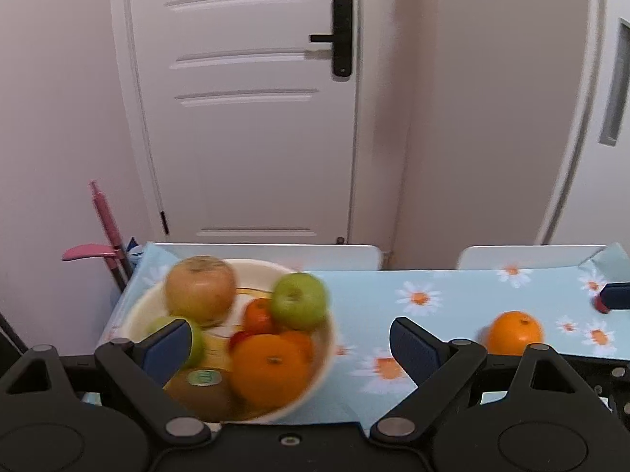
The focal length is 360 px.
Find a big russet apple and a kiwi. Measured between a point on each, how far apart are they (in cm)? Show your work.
Big russet apple: at (200, 290), depth ≈ 31.8 cm
Kiwi: at (203, 387), depth ≈ 25.4 cm
Offset in the image plane ≈ 6.9 cm
Depth offset = 31.8 - 25.4 = 6.4 cm
Distance = √(offset in the image plane² + depth offset²) = √(6.9² + 6.4²) = 9.4 cm
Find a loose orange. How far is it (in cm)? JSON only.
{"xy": [514, 334], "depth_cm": 28.1}
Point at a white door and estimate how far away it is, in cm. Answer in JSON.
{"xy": [242, 93], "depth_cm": 113.4}
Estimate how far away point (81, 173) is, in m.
0.927
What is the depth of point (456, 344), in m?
0.100
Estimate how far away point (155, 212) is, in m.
1.411
